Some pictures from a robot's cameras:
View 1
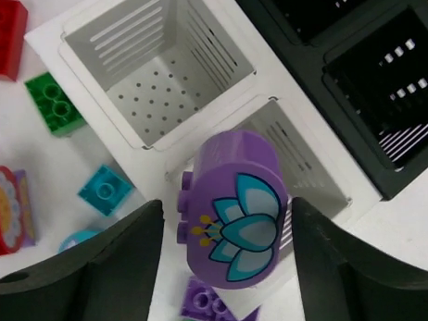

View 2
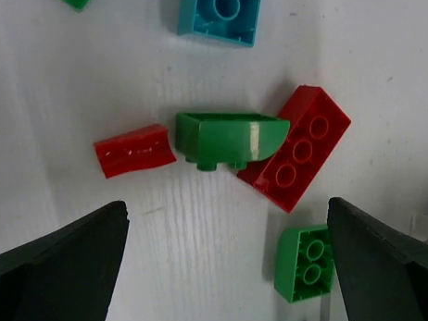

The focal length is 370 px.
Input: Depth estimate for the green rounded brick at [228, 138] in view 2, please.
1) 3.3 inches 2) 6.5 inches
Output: 2) 6.5 inches
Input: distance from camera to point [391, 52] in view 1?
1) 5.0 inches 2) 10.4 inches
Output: 2) 10.4 inches
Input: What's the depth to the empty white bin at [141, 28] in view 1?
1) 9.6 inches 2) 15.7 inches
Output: 1) 9.6 inches
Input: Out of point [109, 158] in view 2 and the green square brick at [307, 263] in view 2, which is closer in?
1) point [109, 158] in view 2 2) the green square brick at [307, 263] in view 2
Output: 1) point [109, 158] in view 2
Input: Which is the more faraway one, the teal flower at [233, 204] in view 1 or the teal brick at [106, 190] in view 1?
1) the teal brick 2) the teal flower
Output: 1) the teal brick
